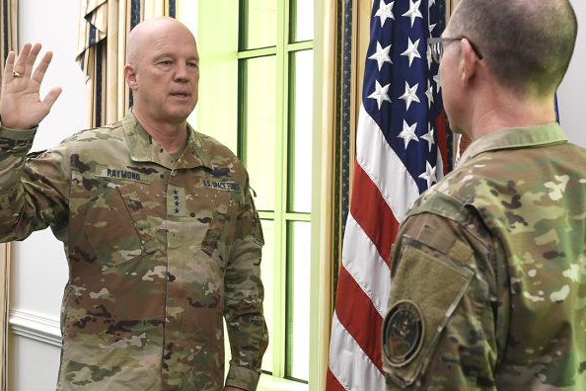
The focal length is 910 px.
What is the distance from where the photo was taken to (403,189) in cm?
243

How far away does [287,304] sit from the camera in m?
3.44

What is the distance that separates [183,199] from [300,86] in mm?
1336

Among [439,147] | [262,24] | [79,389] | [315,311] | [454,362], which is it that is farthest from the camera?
[262,24]

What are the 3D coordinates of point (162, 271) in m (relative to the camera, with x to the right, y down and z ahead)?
(-0.31, 0.18, 2.13)

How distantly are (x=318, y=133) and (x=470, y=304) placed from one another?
1.89 m

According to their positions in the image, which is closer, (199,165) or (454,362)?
(454,362)

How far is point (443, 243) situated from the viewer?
3.84 feet

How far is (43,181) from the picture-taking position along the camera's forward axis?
209 cm

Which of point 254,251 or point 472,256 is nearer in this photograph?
point 472,256

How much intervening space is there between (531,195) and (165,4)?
2.41m

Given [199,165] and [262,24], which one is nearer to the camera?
[199,165]

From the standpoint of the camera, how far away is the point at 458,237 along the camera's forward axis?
3.83ft

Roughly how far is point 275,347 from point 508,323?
2372mm

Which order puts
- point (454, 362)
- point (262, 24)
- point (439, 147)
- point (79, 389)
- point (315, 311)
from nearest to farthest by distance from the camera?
point (454, 362), point (79, 389), point (439, 147), point (315, 311), point (262, 24)

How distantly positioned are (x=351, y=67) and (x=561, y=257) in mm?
1608

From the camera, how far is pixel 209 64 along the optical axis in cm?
356

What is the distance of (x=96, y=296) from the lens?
82.8 inches

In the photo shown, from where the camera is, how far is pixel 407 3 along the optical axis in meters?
2.46

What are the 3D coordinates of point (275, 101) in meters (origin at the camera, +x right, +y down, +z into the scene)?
(-0.07, -0.36, 3.49)

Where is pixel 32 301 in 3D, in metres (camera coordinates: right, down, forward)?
(-1.26, 0.51, 4.31)

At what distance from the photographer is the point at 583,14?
2325 millimetres

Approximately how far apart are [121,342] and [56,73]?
2396 mm
